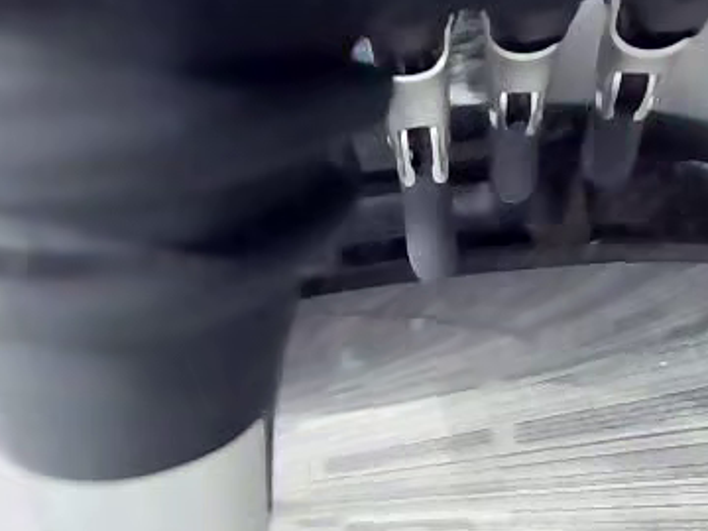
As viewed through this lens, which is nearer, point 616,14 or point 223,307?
point 223,307

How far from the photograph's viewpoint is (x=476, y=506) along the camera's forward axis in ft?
2.811

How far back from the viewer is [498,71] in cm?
13.2

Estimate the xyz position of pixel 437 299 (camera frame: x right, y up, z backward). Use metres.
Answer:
(0.037, -0.015, -0.268)

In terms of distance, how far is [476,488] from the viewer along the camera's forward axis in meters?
0.856

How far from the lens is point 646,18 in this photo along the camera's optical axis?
0.099 metres

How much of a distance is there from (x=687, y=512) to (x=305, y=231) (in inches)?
26.30

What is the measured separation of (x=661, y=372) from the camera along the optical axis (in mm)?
608

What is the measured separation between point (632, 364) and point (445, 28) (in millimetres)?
609

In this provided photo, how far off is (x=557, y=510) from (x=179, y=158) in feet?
2.576

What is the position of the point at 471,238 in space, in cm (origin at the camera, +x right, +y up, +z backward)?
(4.7, 1.1, -24.3)

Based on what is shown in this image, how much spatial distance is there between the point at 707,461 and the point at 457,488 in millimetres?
398

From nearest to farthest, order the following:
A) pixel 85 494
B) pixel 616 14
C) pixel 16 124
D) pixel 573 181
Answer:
pixel 16 124 < pixel 85 494 < pixel 616 14 < pixel 573 181

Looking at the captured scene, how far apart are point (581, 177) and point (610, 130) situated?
4.40 inches

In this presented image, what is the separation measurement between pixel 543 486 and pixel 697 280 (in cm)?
53.8

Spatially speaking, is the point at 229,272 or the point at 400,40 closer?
the point at 229,272

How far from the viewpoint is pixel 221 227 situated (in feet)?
0.204

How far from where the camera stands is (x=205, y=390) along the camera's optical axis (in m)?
0.073

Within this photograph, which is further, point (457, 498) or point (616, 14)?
point (457, 498)

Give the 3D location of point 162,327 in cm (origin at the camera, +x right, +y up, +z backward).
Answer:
(-1.9, -0.6, -6.5)

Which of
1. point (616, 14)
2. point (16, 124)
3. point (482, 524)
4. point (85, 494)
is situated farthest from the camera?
point (482, 524)

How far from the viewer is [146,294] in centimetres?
6.2

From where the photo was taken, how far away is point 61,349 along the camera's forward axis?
65 millimetres
